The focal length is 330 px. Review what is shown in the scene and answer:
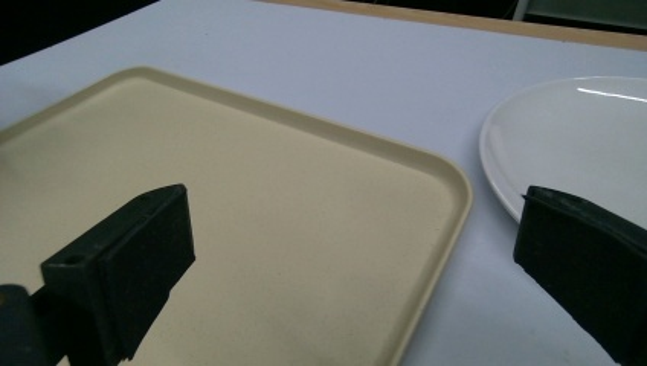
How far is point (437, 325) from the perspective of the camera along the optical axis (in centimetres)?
15.8

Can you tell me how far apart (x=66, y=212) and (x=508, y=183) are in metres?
0.303

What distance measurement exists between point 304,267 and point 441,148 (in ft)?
0.451

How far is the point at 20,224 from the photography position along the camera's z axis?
0.232m

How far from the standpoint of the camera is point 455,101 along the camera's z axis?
288 millimetres

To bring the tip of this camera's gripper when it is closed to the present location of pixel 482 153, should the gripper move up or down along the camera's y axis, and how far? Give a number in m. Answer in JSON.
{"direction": "up", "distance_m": 0.028}

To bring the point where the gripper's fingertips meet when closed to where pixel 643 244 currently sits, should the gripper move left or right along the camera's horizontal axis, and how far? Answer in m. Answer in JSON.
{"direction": "right", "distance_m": 0.049}

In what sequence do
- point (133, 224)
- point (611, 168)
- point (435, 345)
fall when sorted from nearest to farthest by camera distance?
point (133, 224)
point (435, 345)
point (611, 168)

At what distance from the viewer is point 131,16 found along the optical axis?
1.664 feet

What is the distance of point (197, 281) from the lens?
0.616 feet

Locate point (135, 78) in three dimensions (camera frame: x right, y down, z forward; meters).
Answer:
(-0.204, -0.115, 0.360)

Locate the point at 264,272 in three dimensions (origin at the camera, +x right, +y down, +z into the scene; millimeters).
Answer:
(-32, 50, 187)

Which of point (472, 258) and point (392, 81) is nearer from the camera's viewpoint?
point (472, 258)

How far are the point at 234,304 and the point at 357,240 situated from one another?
0.077m

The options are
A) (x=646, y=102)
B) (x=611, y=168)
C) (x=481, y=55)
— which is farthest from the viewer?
(x=481, y=55)

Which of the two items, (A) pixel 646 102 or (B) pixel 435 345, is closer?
(B) pixel 435 345

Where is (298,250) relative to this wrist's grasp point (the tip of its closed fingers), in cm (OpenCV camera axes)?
(-2.3, 3.1, 8.1)

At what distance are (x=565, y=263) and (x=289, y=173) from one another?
7.33 inches

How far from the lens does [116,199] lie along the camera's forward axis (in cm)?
24.2

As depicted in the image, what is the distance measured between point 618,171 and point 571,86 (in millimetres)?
83

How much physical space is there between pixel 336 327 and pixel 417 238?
6.8 cm

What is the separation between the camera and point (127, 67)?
357mm

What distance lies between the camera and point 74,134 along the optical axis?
30.1 centimetres

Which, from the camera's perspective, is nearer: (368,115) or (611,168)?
(611,168)

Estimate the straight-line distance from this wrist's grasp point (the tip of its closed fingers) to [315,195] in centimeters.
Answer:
11.0

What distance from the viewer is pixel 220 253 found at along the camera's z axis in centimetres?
19.8

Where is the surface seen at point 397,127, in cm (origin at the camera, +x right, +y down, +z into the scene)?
(6.1, -4.6, 26.9)
